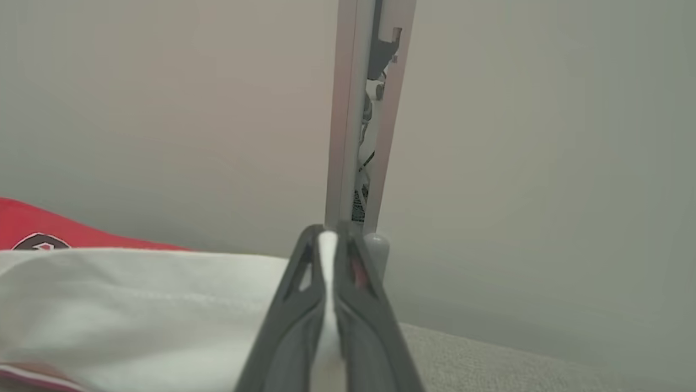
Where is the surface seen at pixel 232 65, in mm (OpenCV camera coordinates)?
(-130, -147, 454)

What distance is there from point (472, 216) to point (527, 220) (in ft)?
0.20

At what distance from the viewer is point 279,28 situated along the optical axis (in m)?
0.42

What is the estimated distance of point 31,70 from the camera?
0.49 metres

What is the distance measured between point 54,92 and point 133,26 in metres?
0.16

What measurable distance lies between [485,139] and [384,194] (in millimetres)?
133

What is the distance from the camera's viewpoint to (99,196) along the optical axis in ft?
1.92

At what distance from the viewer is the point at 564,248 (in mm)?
505

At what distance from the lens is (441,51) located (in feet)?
1.36

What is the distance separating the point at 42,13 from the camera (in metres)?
0.45

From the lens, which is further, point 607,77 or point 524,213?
point 524,213

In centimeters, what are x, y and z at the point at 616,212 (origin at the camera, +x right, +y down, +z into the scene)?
(29.0, 1.7, 46.8)

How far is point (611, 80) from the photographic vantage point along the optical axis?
0.40 meters

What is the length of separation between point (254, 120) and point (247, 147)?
0.132 ft

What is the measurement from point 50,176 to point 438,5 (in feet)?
1.89

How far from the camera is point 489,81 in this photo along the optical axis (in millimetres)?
421

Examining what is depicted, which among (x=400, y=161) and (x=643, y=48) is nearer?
(x=643, y=48)

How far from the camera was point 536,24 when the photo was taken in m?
0.38

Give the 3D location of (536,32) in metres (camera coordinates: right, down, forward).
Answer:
(0.176, -0.153, 0.387)

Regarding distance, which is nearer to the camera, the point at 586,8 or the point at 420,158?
the point at 586,8

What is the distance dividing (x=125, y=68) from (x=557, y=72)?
0.47 m
